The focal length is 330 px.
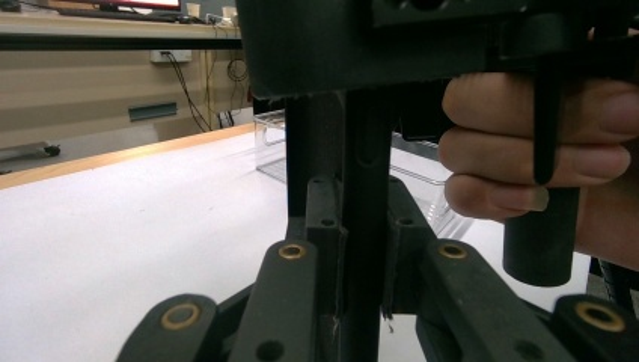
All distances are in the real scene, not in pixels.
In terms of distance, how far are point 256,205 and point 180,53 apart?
1.352 m

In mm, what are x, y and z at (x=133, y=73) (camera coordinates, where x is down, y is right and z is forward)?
(-450, -781, 1355)

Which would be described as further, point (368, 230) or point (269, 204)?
point (269, 204)

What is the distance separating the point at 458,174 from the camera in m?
0.125

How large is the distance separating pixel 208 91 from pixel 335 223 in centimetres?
173.1

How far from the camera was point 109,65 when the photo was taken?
50.41 inches

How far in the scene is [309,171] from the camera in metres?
0.127

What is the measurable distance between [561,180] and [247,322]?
0.344ft

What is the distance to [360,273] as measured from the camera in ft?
0.273

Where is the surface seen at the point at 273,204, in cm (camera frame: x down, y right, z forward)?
(2.6, -5.3, 36.9)

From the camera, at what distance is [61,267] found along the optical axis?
256mm

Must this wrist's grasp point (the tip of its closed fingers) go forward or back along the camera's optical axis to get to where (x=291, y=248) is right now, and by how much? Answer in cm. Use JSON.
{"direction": "back", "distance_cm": 4.0}

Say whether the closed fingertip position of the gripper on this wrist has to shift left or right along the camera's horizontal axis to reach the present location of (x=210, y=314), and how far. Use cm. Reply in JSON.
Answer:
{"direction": "left", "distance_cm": 2.9}

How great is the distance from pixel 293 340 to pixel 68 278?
278 mm

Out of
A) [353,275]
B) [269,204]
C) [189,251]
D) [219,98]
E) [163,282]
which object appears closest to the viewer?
[353,275]

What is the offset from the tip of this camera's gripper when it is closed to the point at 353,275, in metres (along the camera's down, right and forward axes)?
(0.017, -0.001, -0.030)

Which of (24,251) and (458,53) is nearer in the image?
(458,53)

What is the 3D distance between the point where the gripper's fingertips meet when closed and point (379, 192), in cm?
3.6

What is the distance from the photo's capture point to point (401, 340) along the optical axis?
22.1 centimetres

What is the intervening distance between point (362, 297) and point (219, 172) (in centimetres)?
37.8

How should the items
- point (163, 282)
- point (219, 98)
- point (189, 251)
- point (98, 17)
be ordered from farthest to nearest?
point (219, 98), point (98, 17), point (189, 251), point (163, 282)

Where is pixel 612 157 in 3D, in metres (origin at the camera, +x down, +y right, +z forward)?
(-0.007, 0.086, 0.096)

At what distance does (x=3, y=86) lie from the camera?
3.544 ft

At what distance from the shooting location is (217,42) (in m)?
1.285

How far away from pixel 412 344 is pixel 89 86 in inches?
58.60

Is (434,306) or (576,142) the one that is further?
(576,142)

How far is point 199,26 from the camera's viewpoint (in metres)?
1.500
